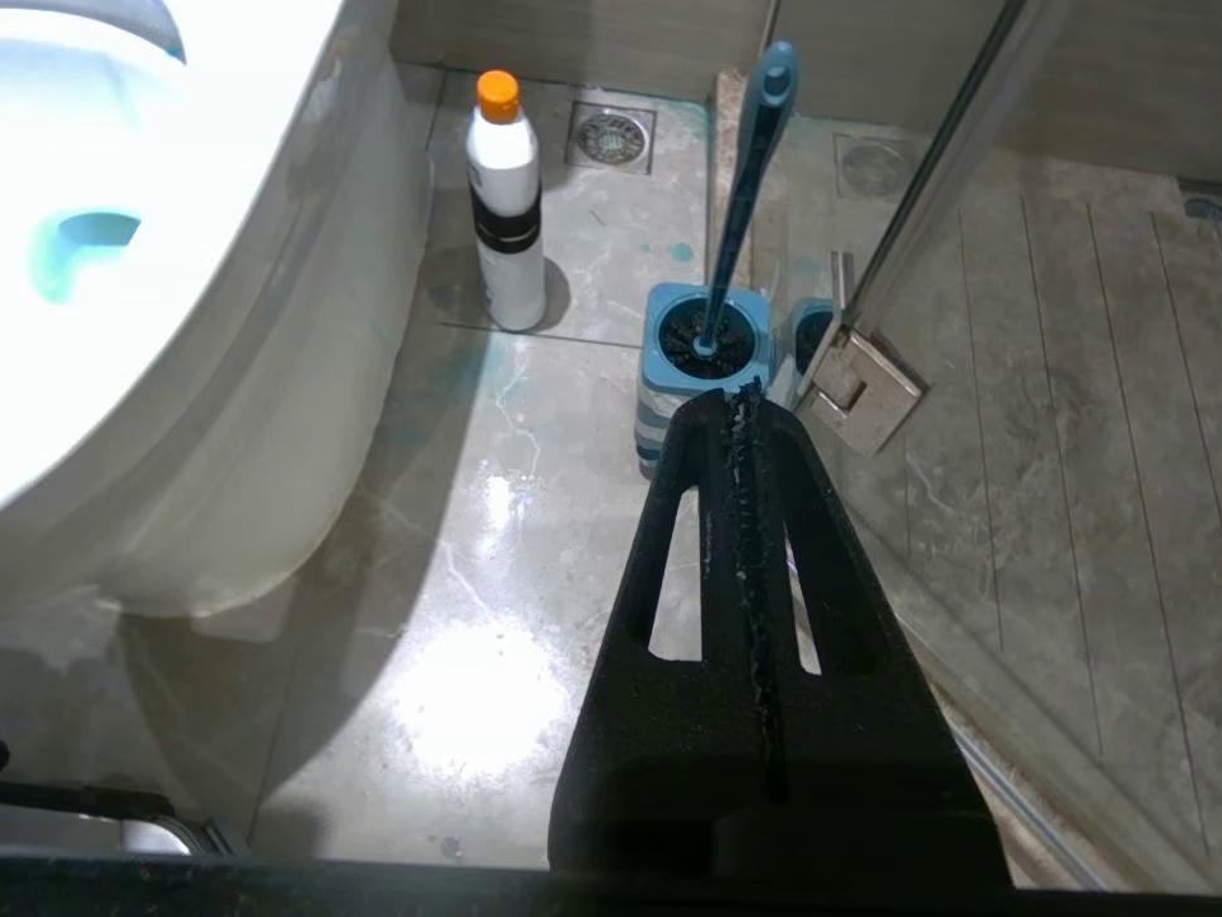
the cleaner width: 59mm
camera-to-metal hinge distance: 496mm
distance from camera to the cleaner: 681mm
